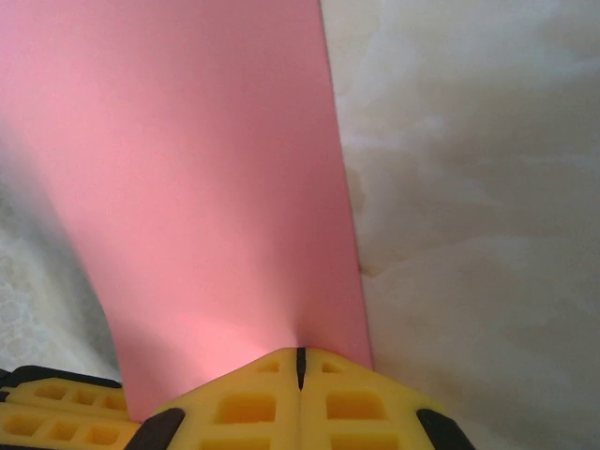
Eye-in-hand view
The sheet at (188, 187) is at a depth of 4.4 inches.
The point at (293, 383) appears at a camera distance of 2.8 inches.
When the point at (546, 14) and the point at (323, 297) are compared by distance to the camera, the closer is the point at (546, 14).
